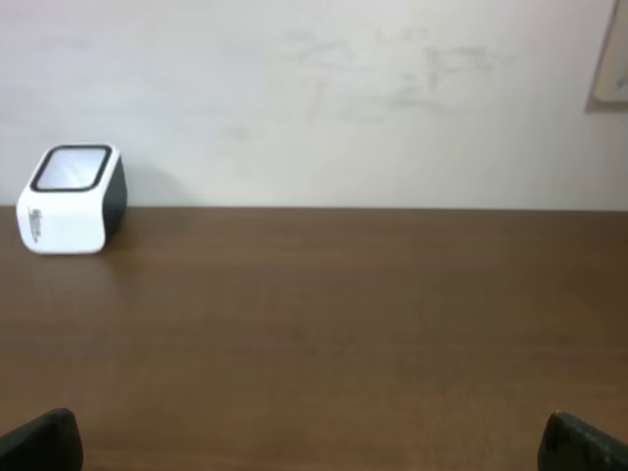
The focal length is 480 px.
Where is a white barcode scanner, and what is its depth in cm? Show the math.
Position in the image: (72, 199)
Edges: (19, 199), (126, 199)
Size in the image = 126 - 19 = 107 px
True size ≈ 11.4 cm
Distance from the camera = focal length · true size / size in the image = 480 · 11.4 / 107 = 51.1 cm
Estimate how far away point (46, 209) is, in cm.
48.8
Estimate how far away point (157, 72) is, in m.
0.554
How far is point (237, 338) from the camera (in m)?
0.388
